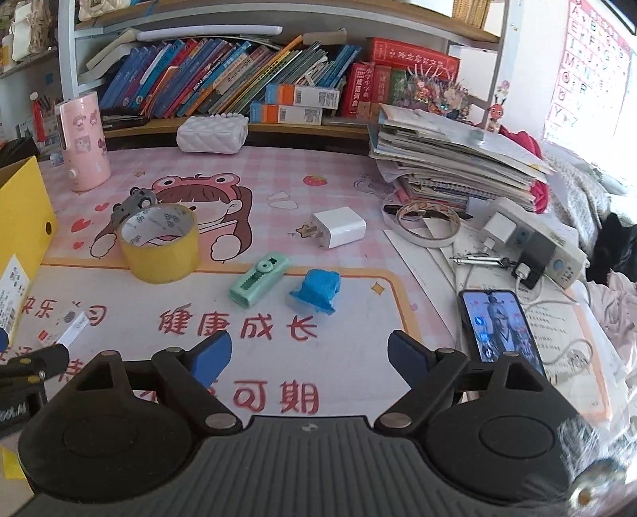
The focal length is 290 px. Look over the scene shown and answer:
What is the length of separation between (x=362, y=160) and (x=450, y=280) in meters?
0.336

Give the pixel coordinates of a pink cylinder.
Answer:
(83, 141)

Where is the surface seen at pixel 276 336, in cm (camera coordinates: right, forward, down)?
(-2.6, 24.7, 6.2)

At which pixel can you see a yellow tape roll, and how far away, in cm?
(159, 248), 25.4 cm

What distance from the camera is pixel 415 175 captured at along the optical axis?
1.380 ft

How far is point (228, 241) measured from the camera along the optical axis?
33.4 centimetres

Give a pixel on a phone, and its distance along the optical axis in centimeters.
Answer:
(499,324), 24.8 centimeters

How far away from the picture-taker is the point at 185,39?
1.580 feet

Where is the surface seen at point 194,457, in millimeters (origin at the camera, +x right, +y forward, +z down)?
(-21, 44, 36)

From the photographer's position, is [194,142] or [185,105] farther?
[185,105]

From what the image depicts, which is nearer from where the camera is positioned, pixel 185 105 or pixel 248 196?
pixel 248 196

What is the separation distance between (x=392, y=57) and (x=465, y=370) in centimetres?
69.1

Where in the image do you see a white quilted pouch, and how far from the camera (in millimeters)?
(211,133), 483 millimeters

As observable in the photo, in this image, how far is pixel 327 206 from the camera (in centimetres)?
41.0

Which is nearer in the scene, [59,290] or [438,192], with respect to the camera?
[59,290]

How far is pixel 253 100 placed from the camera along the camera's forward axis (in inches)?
22.84

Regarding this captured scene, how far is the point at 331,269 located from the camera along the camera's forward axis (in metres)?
0.315

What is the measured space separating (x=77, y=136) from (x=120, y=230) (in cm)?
26.2

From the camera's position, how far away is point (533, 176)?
0.353m

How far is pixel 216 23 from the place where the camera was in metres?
0.498

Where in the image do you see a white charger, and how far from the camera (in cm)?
(339, 227), 32.7 cm

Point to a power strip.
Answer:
(563, 266)
